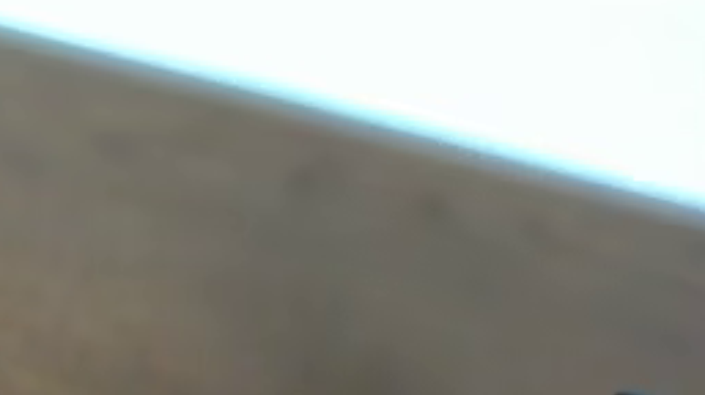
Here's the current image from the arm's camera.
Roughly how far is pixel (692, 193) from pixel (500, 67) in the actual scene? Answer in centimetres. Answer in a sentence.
Pixel (692, 193) and pixel (500, 67) are 17.4 centimeters apart.
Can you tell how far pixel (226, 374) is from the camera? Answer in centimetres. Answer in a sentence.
Measured from the camera, pixel (226, 374) is 49.5 centimeters away.
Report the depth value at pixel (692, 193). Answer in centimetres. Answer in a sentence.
Pixel (692, 193) has a depth from the camera of 70.6 centimeters.
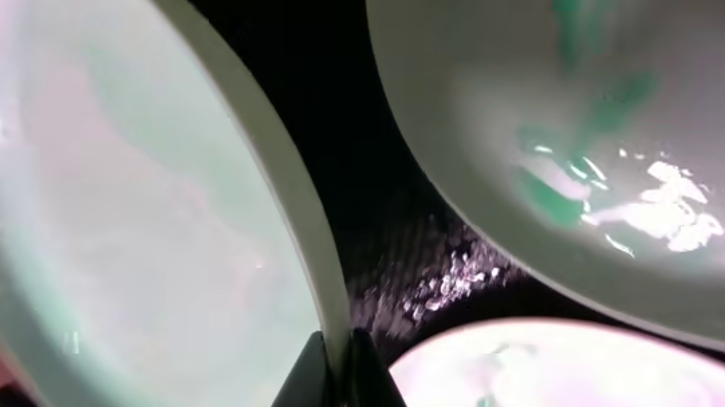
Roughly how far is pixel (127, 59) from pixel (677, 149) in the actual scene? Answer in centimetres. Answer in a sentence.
Pixel (127, 59) and pixel (677, 149) are 14.1 centimeters apart.
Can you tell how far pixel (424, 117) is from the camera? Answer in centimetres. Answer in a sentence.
Measured from the camera, pixel (424, 117) is 14.9 centimeters away.
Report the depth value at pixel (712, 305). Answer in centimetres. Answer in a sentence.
Pixel (712, 305) has a depth from the camera of 12.7 centimeters.
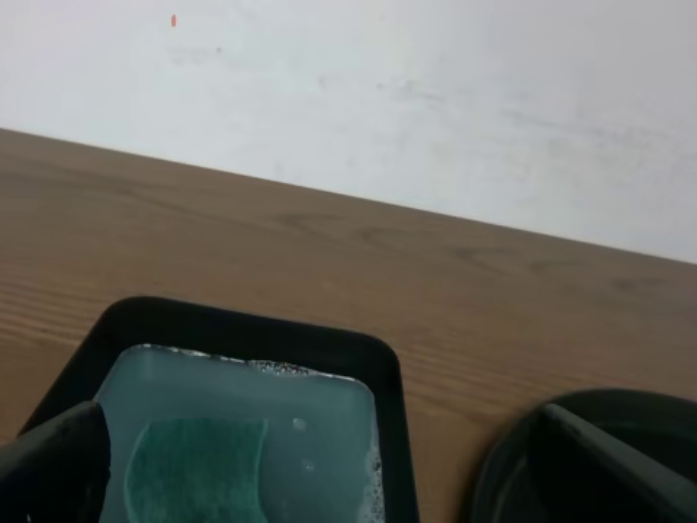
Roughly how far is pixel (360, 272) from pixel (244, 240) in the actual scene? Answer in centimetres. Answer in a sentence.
Pixel (360, 272) and pixel (244, 240) are 12.0 centimeters apart.
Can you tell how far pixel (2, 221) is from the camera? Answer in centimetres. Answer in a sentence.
Measured from the camera, pixel (2, 221) is 40.7 centimeters away.
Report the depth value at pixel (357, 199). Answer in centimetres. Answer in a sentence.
Pixel (357, 199) has a depth from the camera of 61.0 centimeters.
